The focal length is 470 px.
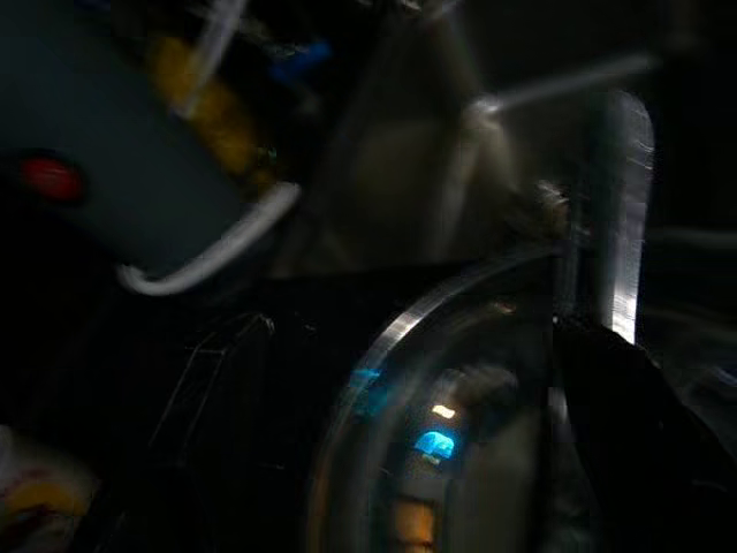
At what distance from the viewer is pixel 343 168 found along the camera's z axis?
0.521 meters

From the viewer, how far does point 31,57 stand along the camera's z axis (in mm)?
283

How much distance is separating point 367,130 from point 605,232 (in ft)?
1.503

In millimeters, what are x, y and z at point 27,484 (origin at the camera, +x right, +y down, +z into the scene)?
(-215, 135, 290)

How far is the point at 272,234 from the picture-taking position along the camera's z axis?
1.426ft

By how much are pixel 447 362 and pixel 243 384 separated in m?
0.100

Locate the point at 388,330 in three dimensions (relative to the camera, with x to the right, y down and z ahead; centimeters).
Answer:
(0.6, 2.4, 18.1)

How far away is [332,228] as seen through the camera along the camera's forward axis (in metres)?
0.479

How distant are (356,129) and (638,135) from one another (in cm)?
44.5

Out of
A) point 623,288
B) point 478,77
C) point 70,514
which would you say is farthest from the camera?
point 478,77

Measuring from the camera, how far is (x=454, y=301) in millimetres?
176

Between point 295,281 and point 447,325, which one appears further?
point 295,281

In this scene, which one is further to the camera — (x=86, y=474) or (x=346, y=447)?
(x=86, y=474)

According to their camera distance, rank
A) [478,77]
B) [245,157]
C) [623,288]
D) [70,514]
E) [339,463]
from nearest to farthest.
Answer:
[623,288], [339,463], [70,514], [245,157], [478,77]

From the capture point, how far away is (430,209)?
0.643 m

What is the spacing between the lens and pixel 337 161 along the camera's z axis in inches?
20.53

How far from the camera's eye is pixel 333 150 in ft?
1.722

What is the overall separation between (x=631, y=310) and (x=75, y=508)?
0.353m

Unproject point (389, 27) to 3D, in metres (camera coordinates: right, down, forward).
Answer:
(0.021, -0.333, 0.653)

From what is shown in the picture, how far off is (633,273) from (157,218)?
0.328m

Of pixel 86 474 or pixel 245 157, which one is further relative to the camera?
pixel 245 157

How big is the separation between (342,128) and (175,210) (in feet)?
0.804

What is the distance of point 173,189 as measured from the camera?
358mm
